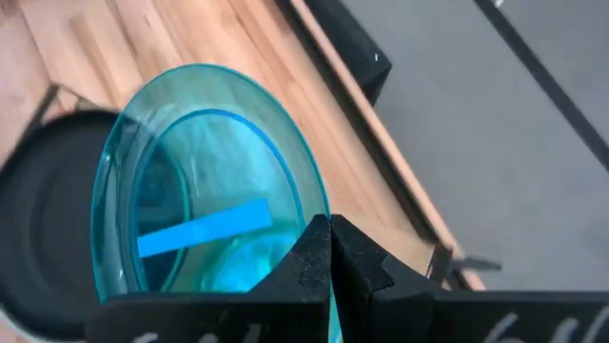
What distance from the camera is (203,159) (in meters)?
0.15

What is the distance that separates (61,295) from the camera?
270 mm

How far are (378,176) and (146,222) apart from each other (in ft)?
1.17

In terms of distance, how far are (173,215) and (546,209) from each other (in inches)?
58.87

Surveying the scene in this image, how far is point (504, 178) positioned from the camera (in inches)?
49.46

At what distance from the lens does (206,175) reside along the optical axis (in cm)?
15.3

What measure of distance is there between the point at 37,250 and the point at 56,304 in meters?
0.05

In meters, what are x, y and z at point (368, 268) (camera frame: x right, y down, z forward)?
(0.014, 0.021, 0.069)

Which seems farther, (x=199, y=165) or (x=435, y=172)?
(x=435, y=172)

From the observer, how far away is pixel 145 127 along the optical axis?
16.1 cm

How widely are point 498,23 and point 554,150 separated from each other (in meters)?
0.61

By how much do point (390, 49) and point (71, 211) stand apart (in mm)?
1388

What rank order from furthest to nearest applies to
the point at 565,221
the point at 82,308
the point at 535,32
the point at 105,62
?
the point at 535,32 > the point at 565,221 > the point at 105,62 > the point at 82,308

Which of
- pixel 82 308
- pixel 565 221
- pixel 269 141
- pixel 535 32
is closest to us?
pixel 269 141

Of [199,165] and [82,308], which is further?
[82,308]

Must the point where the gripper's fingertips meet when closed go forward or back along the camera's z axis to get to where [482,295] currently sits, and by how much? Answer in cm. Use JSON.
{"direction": "back", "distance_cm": 7.4}

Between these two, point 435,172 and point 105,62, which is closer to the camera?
point 105,62

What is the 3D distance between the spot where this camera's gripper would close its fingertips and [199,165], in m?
0.08

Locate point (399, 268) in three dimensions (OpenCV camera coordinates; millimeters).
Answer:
(21, 21, 68)

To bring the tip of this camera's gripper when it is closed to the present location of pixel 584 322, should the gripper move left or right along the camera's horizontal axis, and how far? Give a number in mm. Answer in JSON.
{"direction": "right", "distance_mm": 23}

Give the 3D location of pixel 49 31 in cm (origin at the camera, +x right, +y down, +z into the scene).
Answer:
(-43.5, -24.3, 52.6)

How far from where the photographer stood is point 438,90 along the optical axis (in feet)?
4.40

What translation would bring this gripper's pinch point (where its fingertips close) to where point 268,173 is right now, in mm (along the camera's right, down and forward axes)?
(-26, -18, 32)

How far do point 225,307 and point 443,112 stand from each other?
1447 millimetres

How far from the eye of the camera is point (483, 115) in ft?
4.30

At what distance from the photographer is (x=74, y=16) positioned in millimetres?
529

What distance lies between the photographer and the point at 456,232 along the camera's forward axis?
122.4 centimetres
